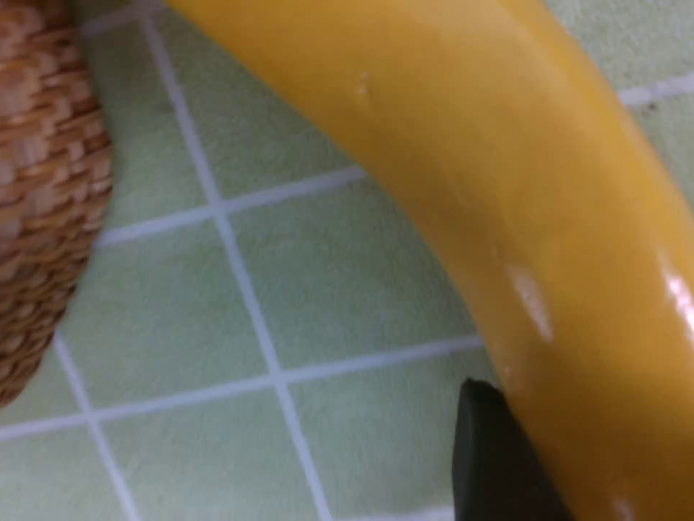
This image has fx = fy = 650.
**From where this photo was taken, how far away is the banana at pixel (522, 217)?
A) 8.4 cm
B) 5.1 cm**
A

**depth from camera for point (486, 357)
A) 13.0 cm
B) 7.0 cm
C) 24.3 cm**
A

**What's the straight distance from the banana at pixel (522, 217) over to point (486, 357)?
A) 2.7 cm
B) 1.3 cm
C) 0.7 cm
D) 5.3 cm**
D

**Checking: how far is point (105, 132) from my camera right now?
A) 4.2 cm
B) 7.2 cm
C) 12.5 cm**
C

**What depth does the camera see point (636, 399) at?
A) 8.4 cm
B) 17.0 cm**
A

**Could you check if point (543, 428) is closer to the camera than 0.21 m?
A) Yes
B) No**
A

